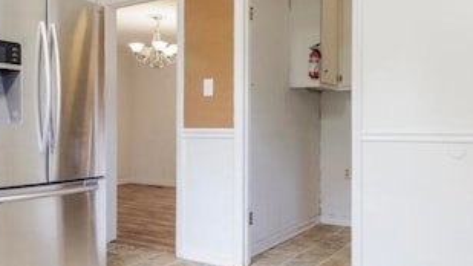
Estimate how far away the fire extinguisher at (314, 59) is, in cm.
426.2
